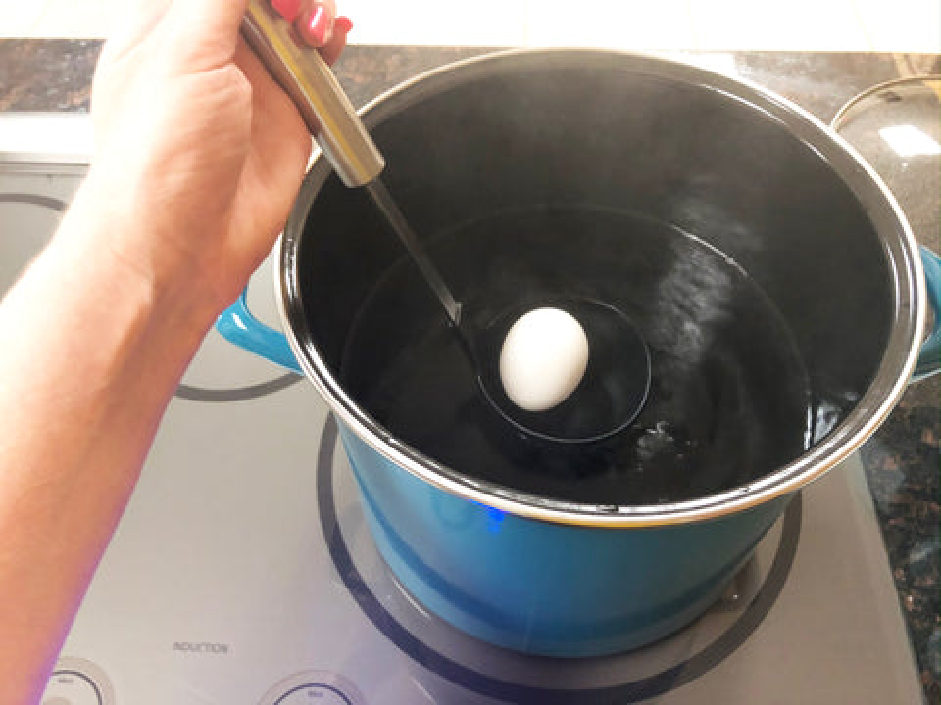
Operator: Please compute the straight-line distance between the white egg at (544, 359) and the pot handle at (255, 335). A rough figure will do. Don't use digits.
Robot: sixteen centimetres
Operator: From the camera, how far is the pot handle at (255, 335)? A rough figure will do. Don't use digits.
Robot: fifty-one centimetres
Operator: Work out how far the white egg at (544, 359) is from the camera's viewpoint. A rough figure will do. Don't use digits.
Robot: fifty-eight centimetres
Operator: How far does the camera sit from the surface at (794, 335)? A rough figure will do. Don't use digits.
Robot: sixty-one centimetres
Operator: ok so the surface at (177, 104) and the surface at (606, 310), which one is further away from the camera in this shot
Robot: the surface at (606, 310)
